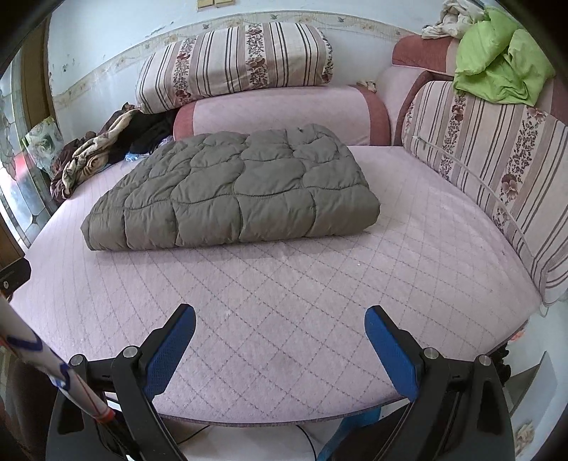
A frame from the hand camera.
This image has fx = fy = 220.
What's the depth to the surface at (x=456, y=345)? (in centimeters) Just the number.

18.7

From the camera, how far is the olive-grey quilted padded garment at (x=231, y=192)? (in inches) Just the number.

11.9

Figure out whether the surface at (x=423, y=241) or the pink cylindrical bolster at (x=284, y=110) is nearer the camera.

surface at (x=423, y=241)

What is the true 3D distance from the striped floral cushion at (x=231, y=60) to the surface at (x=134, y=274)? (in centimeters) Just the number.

75.1

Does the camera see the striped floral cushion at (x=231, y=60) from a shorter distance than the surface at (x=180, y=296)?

No

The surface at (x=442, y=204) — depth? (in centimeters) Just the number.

40.9

